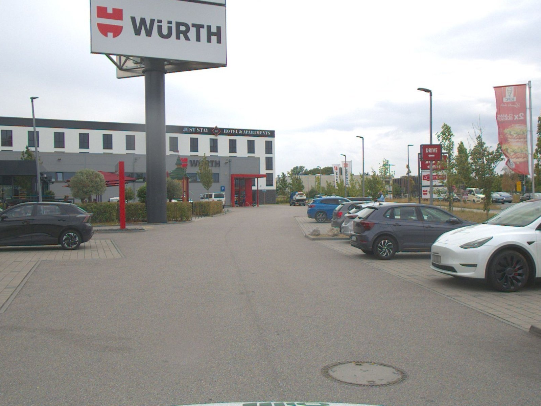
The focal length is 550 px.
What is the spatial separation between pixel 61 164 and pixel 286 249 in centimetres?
5476

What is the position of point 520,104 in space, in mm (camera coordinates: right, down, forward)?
(11341, -4246, 25047)

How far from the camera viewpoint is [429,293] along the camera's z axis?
30.4ft

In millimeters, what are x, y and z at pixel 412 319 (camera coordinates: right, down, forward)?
(1863, 1461, 7225)

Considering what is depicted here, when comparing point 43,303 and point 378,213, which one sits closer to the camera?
point 43,303

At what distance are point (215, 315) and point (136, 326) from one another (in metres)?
1.13

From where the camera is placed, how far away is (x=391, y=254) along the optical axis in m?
14.6

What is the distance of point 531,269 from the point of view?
9612 millimetres

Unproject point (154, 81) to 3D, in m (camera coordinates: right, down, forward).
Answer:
(-7.03, -7.03, 32.92)

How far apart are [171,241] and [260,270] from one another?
9.38m

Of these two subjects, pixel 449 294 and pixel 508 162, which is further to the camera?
pixel 508 162

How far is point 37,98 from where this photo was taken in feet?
83.1

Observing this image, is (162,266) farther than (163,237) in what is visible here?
No

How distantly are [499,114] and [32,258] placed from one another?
20.7 meters

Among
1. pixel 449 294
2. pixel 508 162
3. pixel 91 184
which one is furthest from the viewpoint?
pixel 91 184

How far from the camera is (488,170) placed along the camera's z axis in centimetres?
2828

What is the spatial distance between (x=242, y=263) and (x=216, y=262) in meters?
0.67

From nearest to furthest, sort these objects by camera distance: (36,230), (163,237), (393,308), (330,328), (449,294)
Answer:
(330,328) → (393,308) → (449,294) → (36,230) → (163,237)

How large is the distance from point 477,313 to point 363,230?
737 centimetres

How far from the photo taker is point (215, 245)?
19391 mm

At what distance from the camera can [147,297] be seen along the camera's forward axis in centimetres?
888

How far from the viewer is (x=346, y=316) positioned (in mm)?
7327

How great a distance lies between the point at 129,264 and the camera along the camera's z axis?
13.6 metres
